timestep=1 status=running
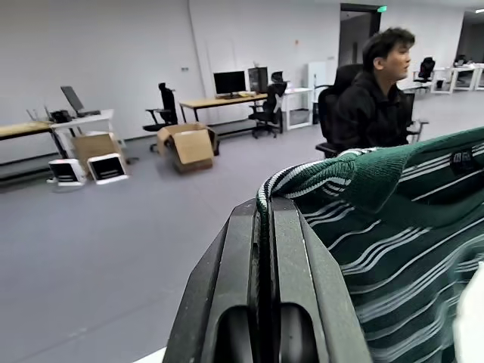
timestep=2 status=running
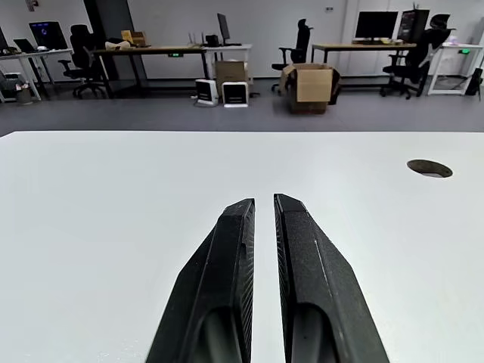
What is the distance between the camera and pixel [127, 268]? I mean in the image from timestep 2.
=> From the lens, pixel [127, 268] is about 21.7 cm away.
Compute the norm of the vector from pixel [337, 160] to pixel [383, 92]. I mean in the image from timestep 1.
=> Going straight from pixel [337, 160] to pixel [383, 92] covers 127.4 cm.
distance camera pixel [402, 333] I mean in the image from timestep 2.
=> Seen from the camera, pixel [402, 333] lies at a depth of 16.6 cm.
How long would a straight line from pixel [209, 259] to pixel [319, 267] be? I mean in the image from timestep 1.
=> The direct distance between pixel [209, 259] and pixel [319, 267] works out to 3.0 cm.
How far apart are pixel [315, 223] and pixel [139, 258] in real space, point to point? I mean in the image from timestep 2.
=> The distance of pixel [315, 223] from pixel [139, 258] is about 20.8 cm.
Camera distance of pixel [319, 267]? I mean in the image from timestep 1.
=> The range from the camera to pixel [319, 267] is 6.1 cm.
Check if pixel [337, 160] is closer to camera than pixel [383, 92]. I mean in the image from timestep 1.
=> yes
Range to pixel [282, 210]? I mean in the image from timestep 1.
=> The z-distance from the camera to pixel [282, 210] is 8.0 cm.
